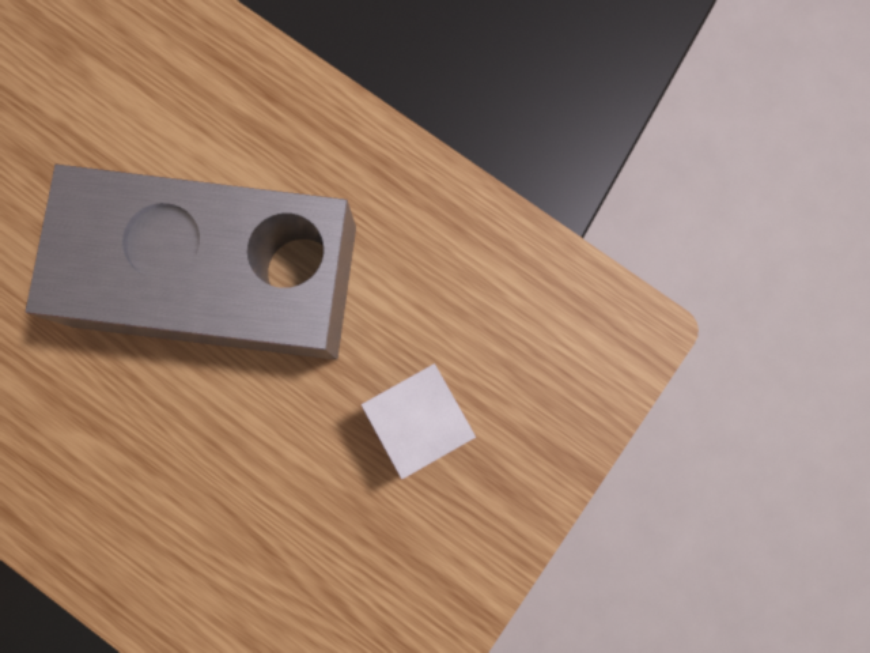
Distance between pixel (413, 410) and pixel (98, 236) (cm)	18.6
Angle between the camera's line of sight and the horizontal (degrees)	82
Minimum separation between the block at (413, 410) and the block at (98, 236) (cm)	3.2
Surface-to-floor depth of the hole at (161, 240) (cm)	0.6
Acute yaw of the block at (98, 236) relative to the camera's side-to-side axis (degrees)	7
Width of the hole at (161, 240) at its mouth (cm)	4.0
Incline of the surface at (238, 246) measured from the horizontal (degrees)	0
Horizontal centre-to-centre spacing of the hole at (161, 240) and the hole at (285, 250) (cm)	6.4
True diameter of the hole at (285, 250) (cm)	4.0
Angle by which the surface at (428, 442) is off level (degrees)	0
